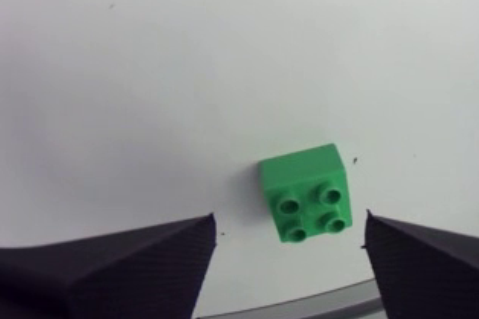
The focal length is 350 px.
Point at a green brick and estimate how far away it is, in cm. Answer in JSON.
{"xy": [301, 176], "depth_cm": 13.0}
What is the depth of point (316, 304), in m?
0.19
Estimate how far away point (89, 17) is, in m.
0.10
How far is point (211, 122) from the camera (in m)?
0.13
